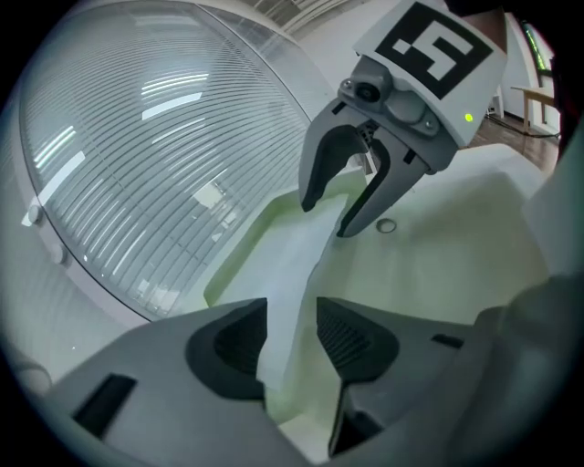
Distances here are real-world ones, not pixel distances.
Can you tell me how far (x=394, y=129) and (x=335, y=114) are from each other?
0.162 feet

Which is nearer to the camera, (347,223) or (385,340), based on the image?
(385,340)

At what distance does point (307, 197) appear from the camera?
141 millimetres

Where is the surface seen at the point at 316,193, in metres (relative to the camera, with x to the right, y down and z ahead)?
(0.026, -0.041, 0.141)

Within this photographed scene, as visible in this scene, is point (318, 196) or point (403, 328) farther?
point (318, 196)

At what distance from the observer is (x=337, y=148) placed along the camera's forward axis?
11.5 centimetres

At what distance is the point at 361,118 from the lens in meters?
0.082

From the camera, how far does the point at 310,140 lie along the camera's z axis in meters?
0.112

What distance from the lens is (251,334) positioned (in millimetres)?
67

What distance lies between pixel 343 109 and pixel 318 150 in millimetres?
41

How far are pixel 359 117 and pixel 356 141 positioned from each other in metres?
0.029

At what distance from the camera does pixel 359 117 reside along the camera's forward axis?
83 millimetres

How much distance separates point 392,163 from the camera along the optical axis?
0.267 ft

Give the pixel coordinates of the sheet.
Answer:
(294, 260)

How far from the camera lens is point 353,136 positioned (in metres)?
0.101

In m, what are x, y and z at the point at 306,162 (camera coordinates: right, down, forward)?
(0.014, -0.067, 0.123)

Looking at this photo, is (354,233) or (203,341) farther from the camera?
(354,233)

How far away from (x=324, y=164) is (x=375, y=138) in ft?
0.167
